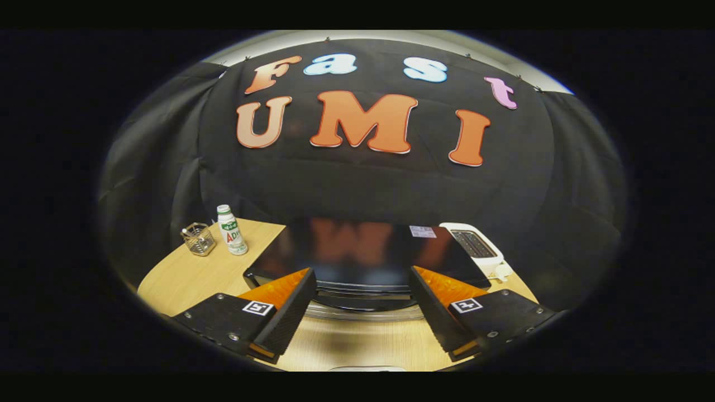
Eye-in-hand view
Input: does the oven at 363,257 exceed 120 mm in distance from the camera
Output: Yep.
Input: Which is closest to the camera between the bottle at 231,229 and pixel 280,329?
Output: Pixel 280,329.
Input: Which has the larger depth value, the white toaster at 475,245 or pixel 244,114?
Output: Pixel 244,114.
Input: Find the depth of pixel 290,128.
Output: 694 mm.
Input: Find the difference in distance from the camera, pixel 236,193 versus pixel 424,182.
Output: 122 mm.
